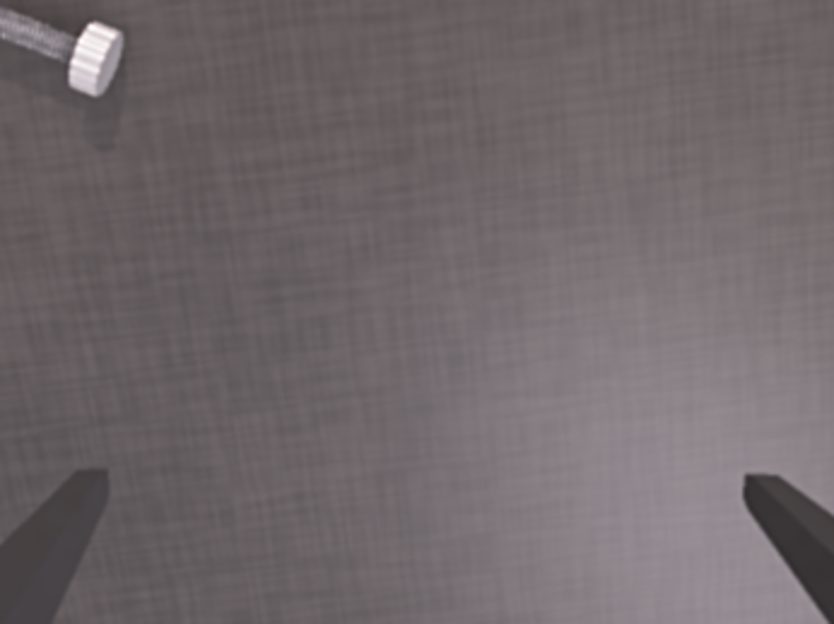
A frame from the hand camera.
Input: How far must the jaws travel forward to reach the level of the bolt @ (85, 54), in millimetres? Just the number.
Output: 41
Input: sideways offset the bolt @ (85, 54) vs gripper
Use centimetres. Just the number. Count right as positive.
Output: -5.5
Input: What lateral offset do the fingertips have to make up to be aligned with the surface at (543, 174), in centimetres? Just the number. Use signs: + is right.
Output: 2.6
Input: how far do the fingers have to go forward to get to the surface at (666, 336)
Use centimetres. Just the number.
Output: 5.6
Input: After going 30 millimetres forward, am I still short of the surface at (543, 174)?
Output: yes
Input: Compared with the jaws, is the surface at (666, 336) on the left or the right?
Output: right
